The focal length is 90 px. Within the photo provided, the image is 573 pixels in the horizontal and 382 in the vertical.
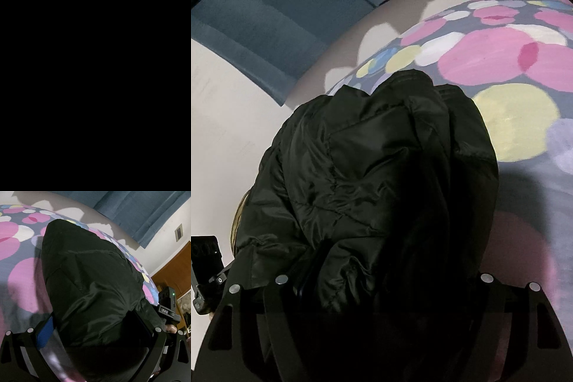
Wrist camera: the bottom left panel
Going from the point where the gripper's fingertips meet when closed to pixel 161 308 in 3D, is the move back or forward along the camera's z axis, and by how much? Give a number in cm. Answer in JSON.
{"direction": "forward", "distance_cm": 4.4}

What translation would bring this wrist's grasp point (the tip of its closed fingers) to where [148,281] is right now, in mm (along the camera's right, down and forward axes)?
(468, -78, 563)

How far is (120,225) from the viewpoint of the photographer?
0.71m

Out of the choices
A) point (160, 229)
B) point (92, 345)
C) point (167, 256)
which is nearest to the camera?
point (92, 345)

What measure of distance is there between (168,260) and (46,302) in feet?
8.38

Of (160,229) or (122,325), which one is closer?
(122,325)

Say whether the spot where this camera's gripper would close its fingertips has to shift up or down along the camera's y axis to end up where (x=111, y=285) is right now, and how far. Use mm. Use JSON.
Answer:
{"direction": "up", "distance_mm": 36}

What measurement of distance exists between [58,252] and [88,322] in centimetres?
11.0

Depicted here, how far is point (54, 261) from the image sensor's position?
124 millimetres

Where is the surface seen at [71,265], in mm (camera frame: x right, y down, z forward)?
(-31, -28, 115)

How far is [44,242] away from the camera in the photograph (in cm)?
15.5

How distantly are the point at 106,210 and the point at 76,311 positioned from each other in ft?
2.41

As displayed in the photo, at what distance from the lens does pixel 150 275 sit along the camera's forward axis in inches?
80.26

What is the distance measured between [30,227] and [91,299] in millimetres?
356

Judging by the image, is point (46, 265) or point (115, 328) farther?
point (46, 265)

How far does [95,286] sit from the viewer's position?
4.10 inches

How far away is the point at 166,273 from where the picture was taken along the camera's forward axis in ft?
5.59

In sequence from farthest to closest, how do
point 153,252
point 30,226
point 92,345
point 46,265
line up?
point 153,252, point 30,226, point 46,265, point 92,345

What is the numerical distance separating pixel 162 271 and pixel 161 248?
724mm

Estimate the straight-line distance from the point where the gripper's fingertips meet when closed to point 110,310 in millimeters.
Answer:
41

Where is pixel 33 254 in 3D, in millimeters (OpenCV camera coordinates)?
(-151, -80, 175)

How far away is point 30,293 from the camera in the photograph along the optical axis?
0.409ft

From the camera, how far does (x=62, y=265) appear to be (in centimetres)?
11.7

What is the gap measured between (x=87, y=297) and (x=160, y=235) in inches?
64.19

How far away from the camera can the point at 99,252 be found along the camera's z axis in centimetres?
14.5

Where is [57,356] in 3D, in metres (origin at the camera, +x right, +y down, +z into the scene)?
(-0.054, 0.100, 0.091)

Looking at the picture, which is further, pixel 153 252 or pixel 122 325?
pixel 153 252
